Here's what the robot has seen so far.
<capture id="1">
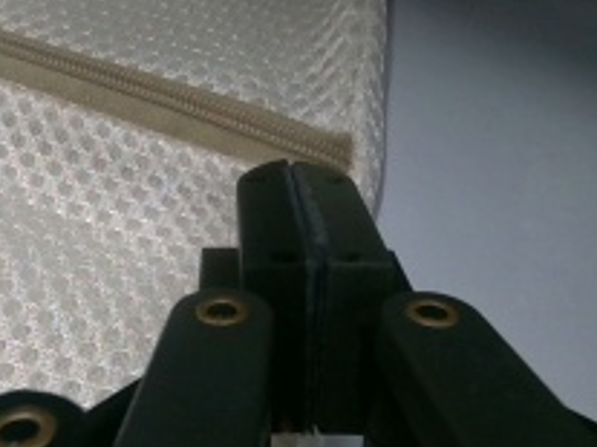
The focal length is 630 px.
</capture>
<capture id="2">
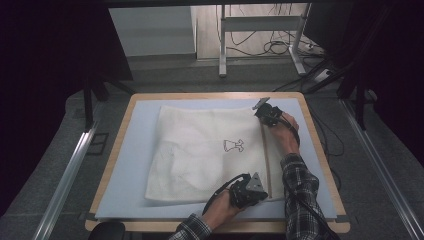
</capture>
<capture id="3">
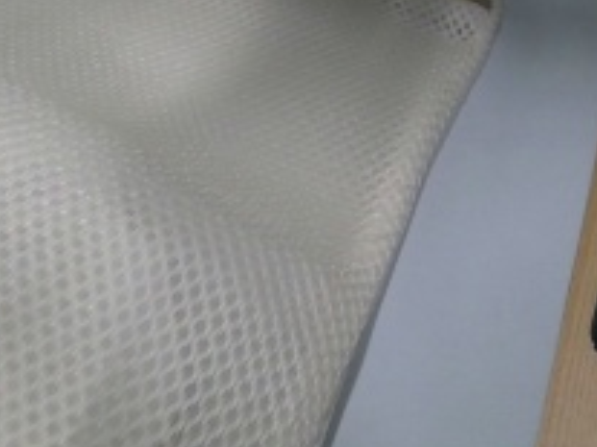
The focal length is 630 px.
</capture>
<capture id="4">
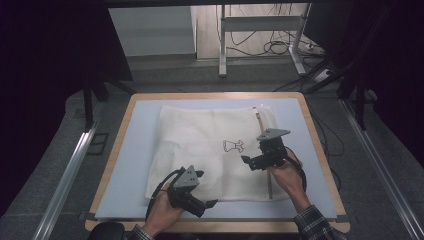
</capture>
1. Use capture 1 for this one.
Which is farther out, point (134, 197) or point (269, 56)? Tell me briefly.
Point (269, 56) is deeper.
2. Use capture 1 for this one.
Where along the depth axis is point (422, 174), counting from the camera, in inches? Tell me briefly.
4.9 inches, roughly.
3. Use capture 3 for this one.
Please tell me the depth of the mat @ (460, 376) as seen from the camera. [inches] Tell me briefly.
I'd estimate 6.7 inches.
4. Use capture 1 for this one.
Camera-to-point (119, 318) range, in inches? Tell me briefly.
Looks like 3.7 inches.
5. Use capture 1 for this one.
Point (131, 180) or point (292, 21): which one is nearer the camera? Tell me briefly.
Point (131, 180), it seems.
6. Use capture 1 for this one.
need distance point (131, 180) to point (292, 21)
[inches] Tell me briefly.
The distance is about 2.1 inches.
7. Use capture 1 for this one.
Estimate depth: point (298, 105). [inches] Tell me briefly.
Estimated at 4.8 inches.
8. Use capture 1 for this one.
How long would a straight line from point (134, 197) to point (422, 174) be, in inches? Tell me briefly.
Estimated: 2.2 inches.
